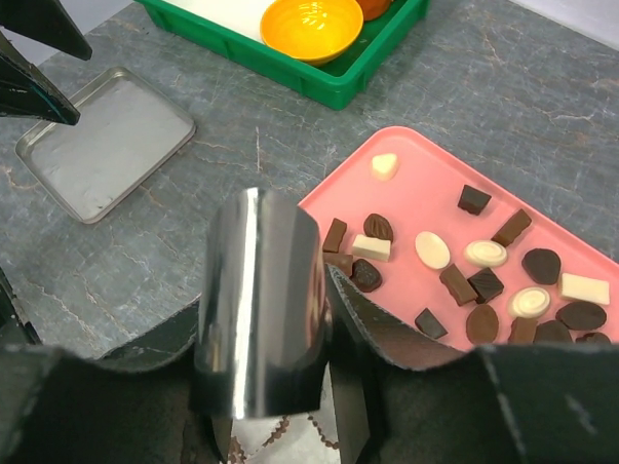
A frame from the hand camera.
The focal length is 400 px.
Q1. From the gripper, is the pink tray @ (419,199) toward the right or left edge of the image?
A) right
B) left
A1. A)

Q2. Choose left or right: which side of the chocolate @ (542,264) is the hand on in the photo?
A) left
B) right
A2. A)

